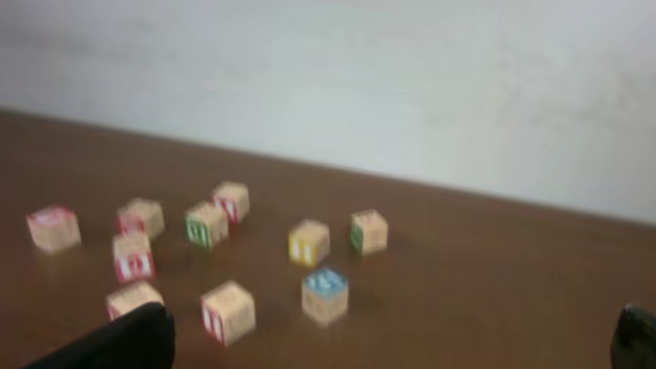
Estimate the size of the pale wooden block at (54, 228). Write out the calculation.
True size ≈ 4.5 cm
Opposite edges: (47, 208), (61, 249)
Size in the image = sqrt((61 - 47)^2 + (249 - 208)^2) = 43 px
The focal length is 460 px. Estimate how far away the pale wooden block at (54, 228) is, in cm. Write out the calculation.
Depth = focal length * true size / size in the image = 460 * 4.5 / 43 = 48.1 cm
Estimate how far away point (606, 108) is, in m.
0.58
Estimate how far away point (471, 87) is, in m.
0.61
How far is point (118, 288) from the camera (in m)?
0.41
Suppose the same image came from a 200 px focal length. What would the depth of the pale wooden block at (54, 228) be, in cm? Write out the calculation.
Depth = focal length * true size / size in the image = 200 * 4.5 / 43 = 20.9 cm
